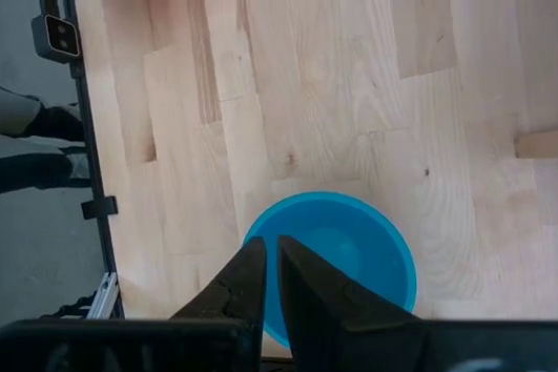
**Question:** What is the lateral distance, with direction, from the gripper tips to the blue bowl at (329, 220)?
[A] left by 8.3 cm
[B] right by 8.3 cm
**Answer:** [B]

**Question:** how far ahead of the gripper tips is the blue bowl at (329, 220) along its axis
[A] 86.9 cm
[B] 177.4 cm
[C] 42.6 cm
[D] 20.9 cm
**Answer:** [D]

